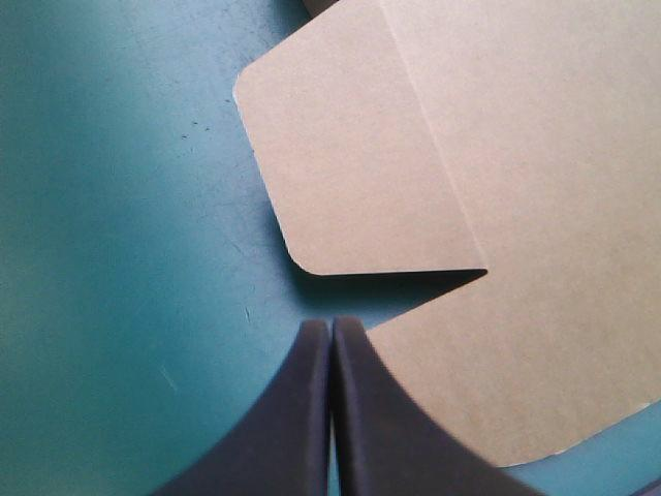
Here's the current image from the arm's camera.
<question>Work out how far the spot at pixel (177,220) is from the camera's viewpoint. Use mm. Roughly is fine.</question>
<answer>approximately 329 millimetres</answer>
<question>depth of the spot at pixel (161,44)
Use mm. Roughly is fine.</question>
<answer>approximately 396 millimetres</answer>
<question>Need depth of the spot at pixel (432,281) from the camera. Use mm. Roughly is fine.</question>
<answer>approximately 312 millimetres</answer>
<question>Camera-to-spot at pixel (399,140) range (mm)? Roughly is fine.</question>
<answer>approximately 262 millimetres</answer>
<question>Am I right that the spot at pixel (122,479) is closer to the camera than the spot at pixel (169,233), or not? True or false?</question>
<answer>true</answer>
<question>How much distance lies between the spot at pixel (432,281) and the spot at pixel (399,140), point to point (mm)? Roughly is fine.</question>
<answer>approximately 97 millimetres</answer>
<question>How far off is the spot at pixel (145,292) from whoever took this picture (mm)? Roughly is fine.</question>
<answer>approximately 307 millimetres</answer>
